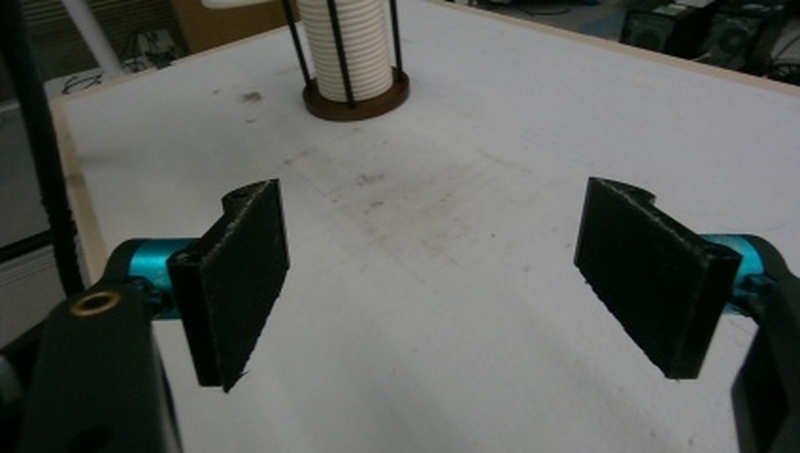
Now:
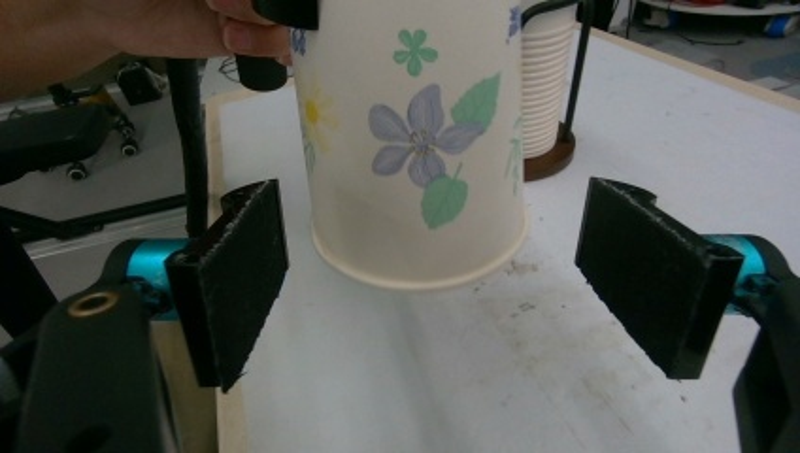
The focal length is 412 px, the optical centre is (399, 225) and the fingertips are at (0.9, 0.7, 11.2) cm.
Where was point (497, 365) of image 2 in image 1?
[355, 248]
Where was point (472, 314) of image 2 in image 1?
[333, 219]
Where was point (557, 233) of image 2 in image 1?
[400, 149]
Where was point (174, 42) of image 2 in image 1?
out of view
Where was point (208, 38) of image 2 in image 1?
out of view
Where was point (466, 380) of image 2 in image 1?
[332, 262]
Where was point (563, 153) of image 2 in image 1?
[399, 91]
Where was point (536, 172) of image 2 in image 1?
[376, 109]
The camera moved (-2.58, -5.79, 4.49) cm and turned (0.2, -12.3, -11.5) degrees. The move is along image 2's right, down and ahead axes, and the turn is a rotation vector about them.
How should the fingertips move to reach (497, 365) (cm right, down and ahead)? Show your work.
Match in image 1: (355, 248)
Lens distortion: small
Corrected for the turn = (355, 248) rotated by (-0.2, 12.3, 11.5) degrees = (439, 249)
Parallax in y = 249 - 365 = -116 px
Pixels from centre = 249 - 225 = 24 px
Depth = (focal length * move down - pixels from centre * move ahead) / parallax = (412 * (-5.79) - 24 * 4.49) / (-116) = (-2385.48 - 107.76) / (-116) = -2493.24 / (-116) = 21.5 cm
Right of the camera = (x - centre x) * depth / focal length = (497 - 399) * 21.5 / 412 = 5.1 cm
Down from the camera = (y - centre y) * depth / focal length = (365 - 225) * 21.5 / 412 = 7.3 cm
From the fingertips = (right, down, depth) - fingertips = (5.1, 7.3, 21.5) - (0.9, 0.7, 11.2) = (4.2, 6.6, 10.3) cm
Between the fingers? no
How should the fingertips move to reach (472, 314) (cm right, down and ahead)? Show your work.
Match in image 1: (333, 219)
Lens distortion: small
Corrected for the turn = (333, 219) rotated by (-0.2, 12.3, 11.5) degrees = (424, 216)
Parallax in y = 216 - 314 = -98 px
Pixels from centre = 216 - 225 = -9 px
Depth = (focal length * move down - pixels from centre * move ahead) / parallax = (412 * (-5.79) - (-9) * 4.49) / (-98) = (-2385.48 - (-40.41)) / (-98) = -2345.07 / (-98) = 23.9 cm
Right of the camera = (x - centre x) * depth / focal length = (472 - 399) * 23.9 / 412 = 4.2 cm
Down from the camera = (y - centre y) * depth / focal length = (314 - 225) * 23.9 / 412 = 5.2 cm
From the fingertips = (right, down, depth) - fingertips = (4.2, 5.2, 23.9) - (0.9, 0.7, 11.2) = (3.3, 4.5, 12.7) cm
Between the fingers? no
